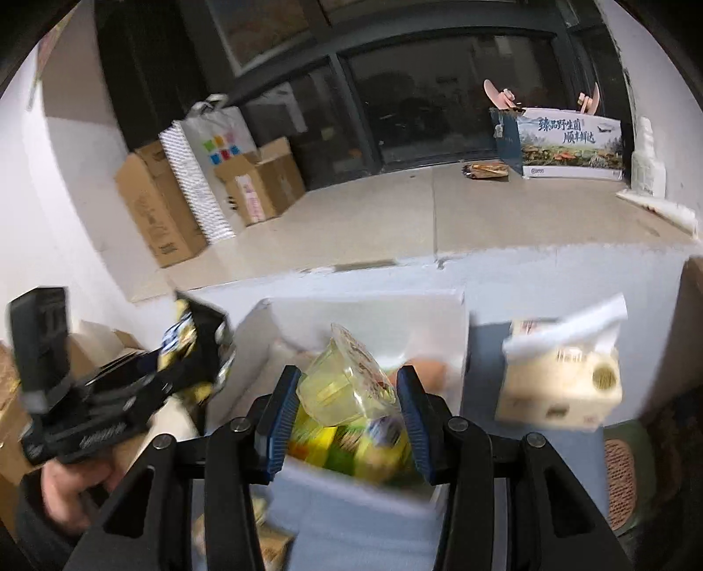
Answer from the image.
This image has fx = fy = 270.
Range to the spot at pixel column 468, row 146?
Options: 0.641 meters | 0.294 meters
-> 0.641 meters
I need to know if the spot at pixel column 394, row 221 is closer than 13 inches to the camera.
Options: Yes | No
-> No
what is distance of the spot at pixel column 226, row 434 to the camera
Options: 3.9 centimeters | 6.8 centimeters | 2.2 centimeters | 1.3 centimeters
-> 6.8 centimeters
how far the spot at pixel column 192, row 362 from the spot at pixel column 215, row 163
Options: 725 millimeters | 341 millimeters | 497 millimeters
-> 725 millimeters
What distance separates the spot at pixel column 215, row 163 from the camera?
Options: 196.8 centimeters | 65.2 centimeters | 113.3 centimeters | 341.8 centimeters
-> 65.2 centimeters
